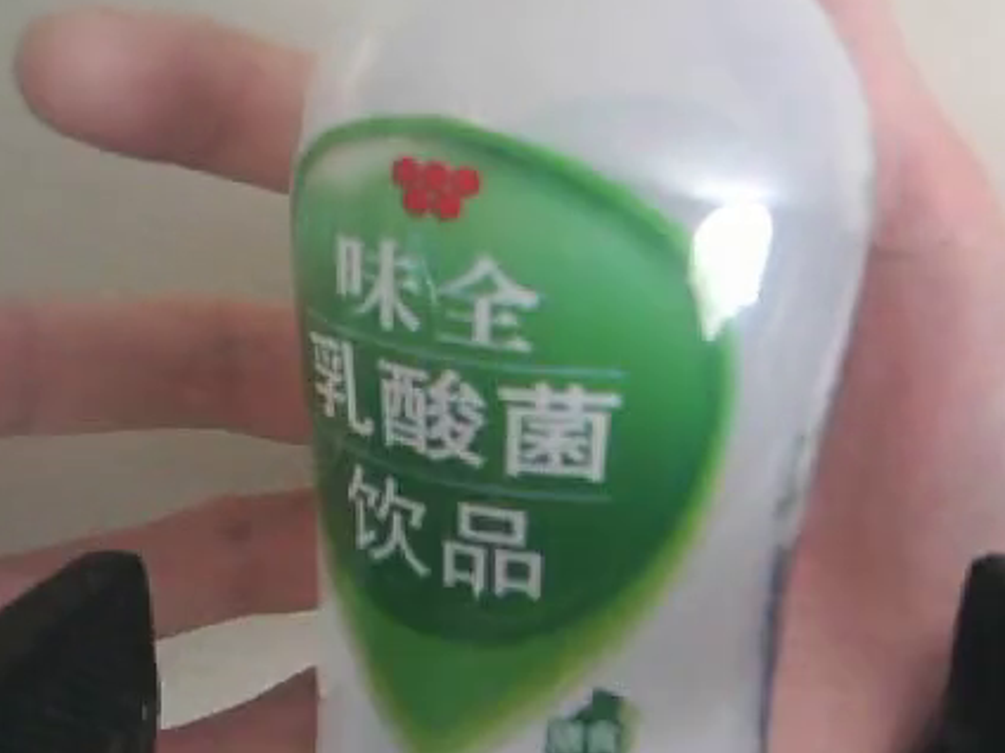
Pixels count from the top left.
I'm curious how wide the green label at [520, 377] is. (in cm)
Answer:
around 4.1 cm
